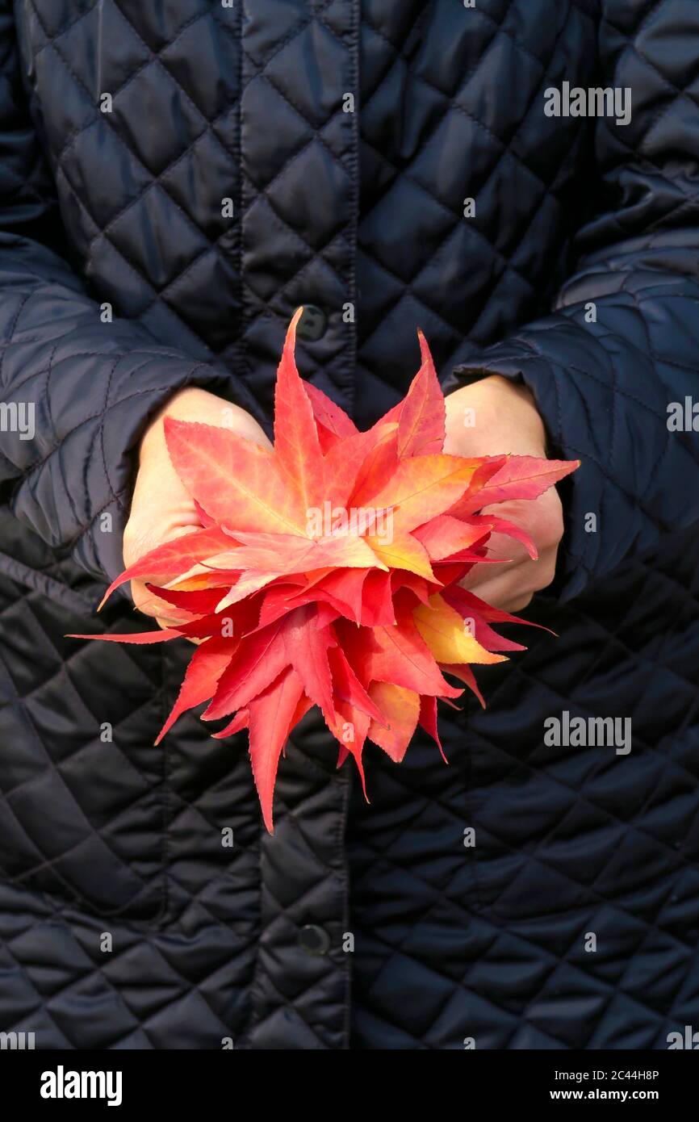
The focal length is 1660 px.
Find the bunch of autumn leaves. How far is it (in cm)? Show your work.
Position in the image: (336, 573)
Edges: (161, 735), (443, 399)
Span in pixels = sqrt((443 - 161)**2 + (735 - 399)**2) = 439 px
Actual span ~ 19.0 cm
Distance = focal length * actual span / span in pixels = 1660 * 19.0 / 439 = 71.8 cm
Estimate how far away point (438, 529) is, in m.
0.701
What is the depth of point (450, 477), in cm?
69.8
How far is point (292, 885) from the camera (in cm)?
94.3
